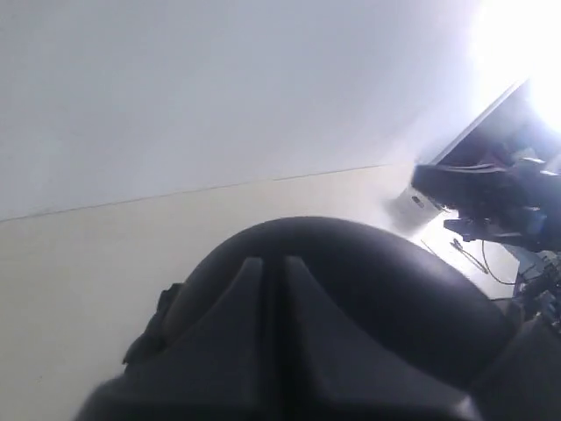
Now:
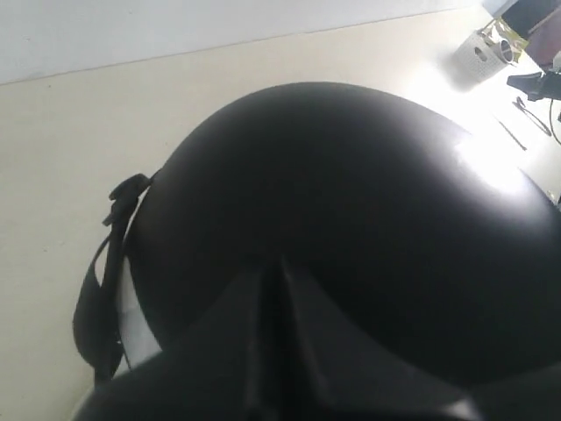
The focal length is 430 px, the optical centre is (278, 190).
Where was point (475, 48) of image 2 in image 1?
[413, 197]
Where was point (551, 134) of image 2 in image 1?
[488, 272]
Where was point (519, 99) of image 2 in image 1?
[455, 240]
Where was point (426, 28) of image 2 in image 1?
[371, 180]
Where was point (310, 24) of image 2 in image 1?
[278, 174]
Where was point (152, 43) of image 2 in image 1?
[150, 185]
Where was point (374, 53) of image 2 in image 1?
[331, 199]
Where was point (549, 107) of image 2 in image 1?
[481, 248]
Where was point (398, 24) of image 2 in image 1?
[348, 175]
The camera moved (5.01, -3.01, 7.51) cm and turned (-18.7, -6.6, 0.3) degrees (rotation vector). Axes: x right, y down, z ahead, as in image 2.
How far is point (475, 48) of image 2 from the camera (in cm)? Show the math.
Same point in image 1: (413, 197)
Lens distortion: small
With the camera's turn undone = (413, 197) rotated by (18.7, 6.6, -0.3) degrees = (478, 48)
Disparity in x = 478 - 475 = 3 px, too small to triangulate
Depth ≈ 125.4 cm
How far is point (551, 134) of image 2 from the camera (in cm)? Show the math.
Same point in image 1: (488, 272)
Lens distortion: small
With the camera's turn undone = (488, 272) rotated by (18.7, 6.6, -0.3) degrees = (551, 130)
Disparity in y = 130 - 134 = -4 px, too small to triangulate
Depth ≈ 130.1 cm
